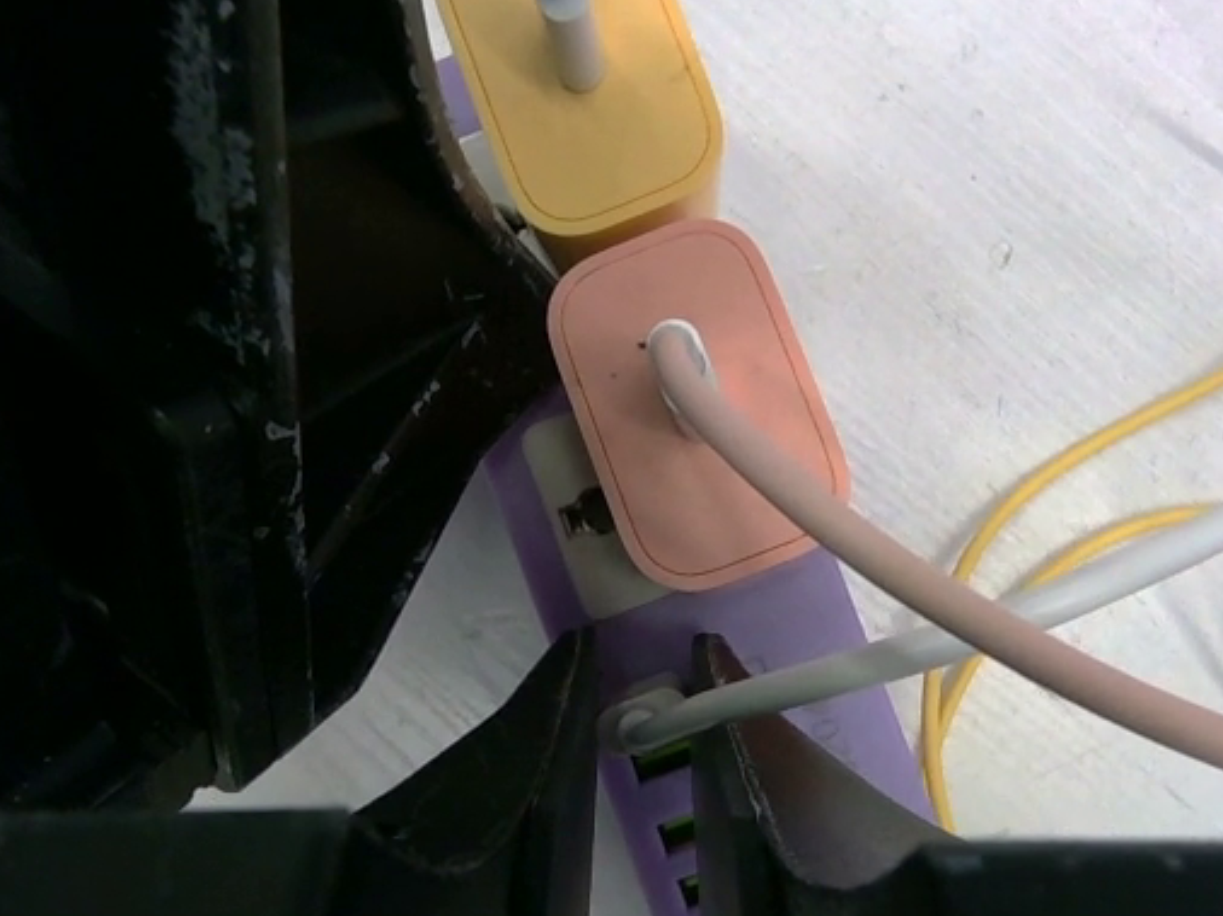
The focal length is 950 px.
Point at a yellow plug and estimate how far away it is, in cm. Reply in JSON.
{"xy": [610, 163], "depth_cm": 11.1}
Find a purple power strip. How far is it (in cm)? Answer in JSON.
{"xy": [791, 612], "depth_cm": 14.6}
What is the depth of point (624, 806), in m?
0.15
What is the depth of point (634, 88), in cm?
11.1
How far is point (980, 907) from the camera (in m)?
0.03
